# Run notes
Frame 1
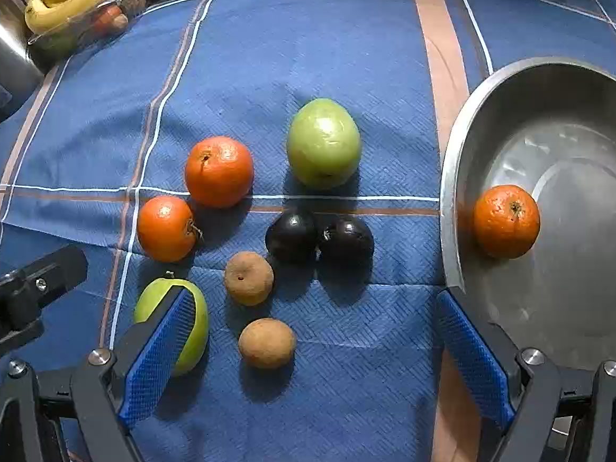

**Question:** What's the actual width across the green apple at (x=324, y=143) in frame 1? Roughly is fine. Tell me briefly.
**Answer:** Around 4 centimetres across.

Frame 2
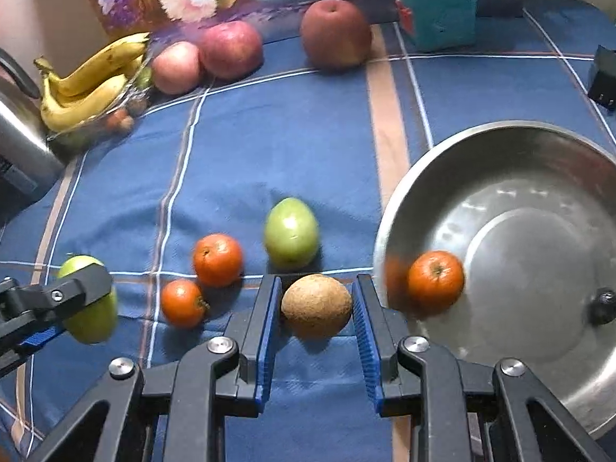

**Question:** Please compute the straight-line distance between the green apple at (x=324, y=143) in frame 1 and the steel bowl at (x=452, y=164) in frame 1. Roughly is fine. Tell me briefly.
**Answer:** I get 6 centimetres.

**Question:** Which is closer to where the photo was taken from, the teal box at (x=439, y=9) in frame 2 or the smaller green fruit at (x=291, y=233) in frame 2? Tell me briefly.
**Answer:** It's the smaller green fruit.

